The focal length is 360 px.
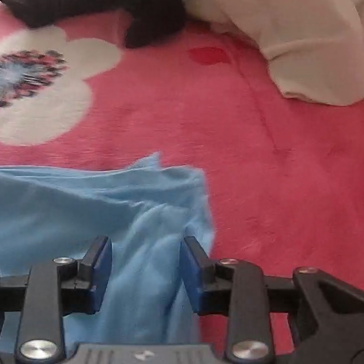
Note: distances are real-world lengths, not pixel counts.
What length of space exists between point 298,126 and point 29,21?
38.6cm

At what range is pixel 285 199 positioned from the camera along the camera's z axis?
244 mm

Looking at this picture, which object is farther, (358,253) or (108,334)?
(358,253)

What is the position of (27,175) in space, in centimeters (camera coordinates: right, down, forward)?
(-10.1, -0.4, 22.0)

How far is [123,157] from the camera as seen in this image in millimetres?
266

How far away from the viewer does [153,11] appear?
39.5cm

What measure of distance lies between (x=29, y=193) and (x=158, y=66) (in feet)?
0.697

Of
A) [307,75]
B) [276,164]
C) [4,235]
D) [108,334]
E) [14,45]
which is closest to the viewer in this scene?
[108,334]

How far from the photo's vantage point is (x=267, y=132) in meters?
0.290

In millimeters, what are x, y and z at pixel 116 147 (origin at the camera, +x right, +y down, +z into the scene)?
(-50, -27, 274)

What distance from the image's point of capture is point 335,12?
29.1 cm

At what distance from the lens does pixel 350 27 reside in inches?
11.42

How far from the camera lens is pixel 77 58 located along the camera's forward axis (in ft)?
1.219

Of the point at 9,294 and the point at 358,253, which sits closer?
the point at 9,294

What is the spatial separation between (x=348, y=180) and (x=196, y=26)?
288 mm

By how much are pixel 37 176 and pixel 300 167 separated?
19.0 centimetres

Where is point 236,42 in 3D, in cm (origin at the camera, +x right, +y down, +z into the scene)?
(6.8, -16.5, 40.4)

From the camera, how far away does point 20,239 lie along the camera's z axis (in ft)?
0.636

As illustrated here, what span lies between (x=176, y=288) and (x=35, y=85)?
0.870 feet

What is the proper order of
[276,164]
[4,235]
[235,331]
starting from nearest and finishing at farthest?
[235,331], [4,235], [276,164]

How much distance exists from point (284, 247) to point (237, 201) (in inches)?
1.80

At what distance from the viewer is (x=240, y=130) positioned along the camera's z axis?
29.2 cm

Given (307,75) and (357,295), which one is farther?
(307,75)
